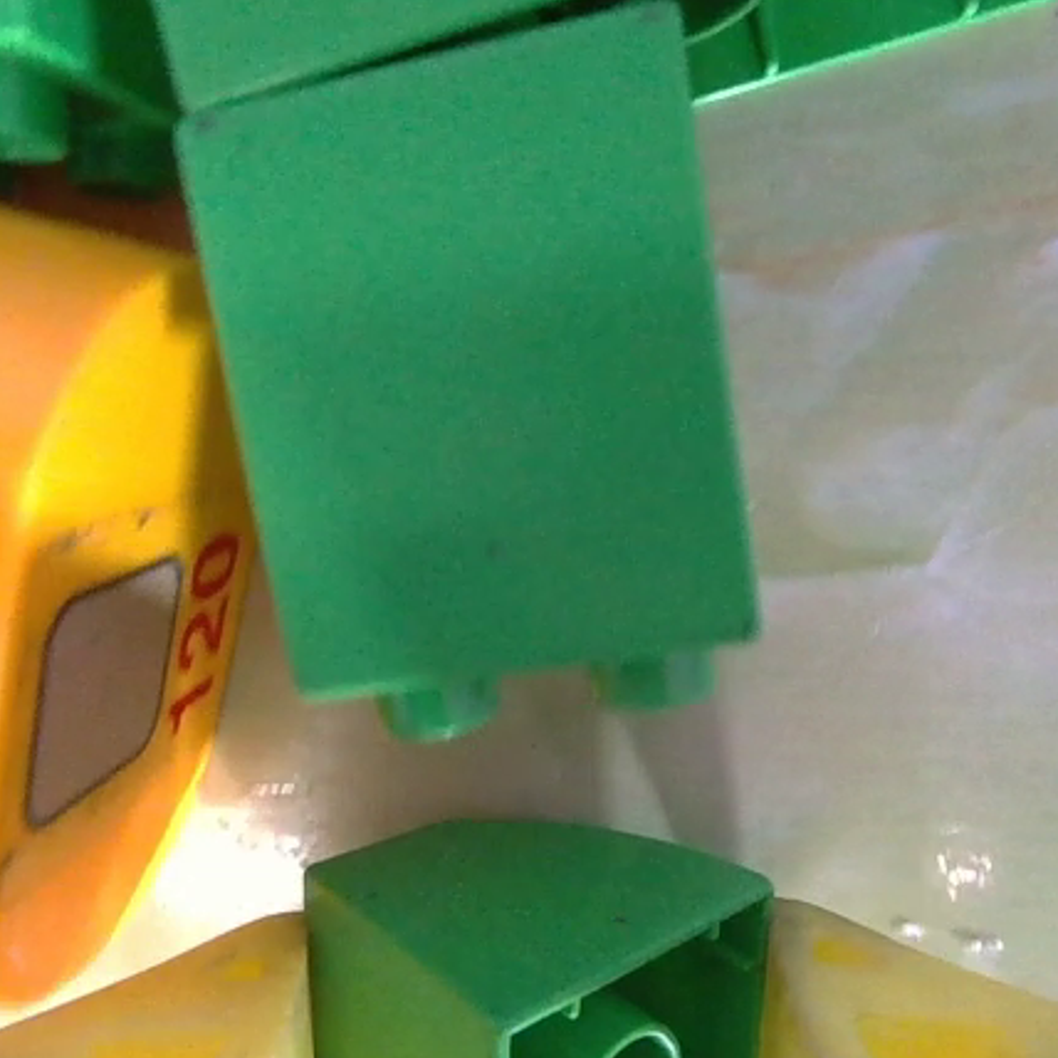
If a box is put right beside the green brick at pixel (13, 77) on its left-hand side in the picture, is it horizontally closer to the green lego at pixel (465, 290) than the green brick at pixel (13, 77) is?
No.
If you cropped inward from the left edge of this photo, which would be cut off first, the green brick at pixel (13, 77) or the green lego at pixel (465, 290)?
The green brick.
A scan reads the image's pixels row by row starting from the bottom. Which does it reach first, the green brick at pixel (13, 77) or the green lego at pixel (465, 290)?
The green lego.
